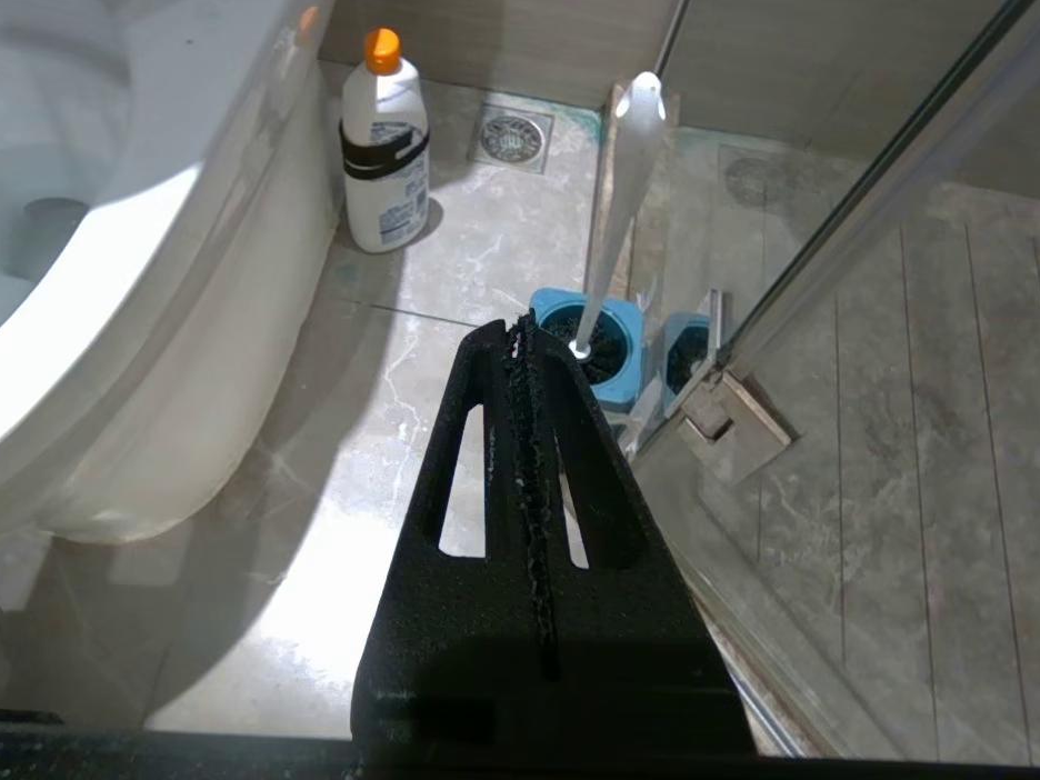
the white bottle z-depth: 0.629 m
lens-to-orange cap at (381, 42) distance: 0.607 m
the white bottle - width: 0.083 m
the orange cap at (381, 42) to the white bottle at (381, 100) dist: 0.046 m
